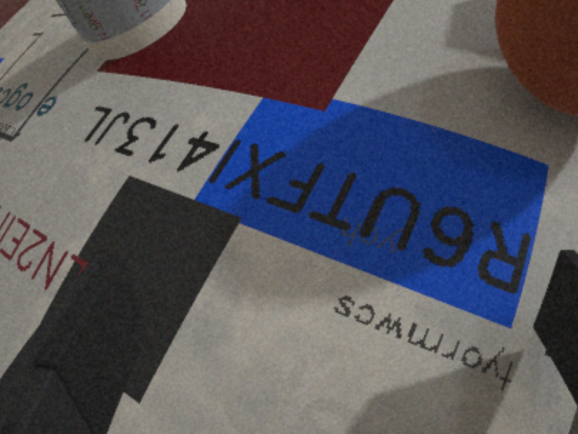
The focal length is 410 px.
| lens-to-surface at (363, 150) distance | 14.3 centimetres |
| lens-to-surface at (59, 83) distance | 21.8 centimetres |
| lens-to-surface at (340, 249) distance | 12.7 centimetres |
| lens-to-surface at (573, 142) distance | 12.8 centimetres |
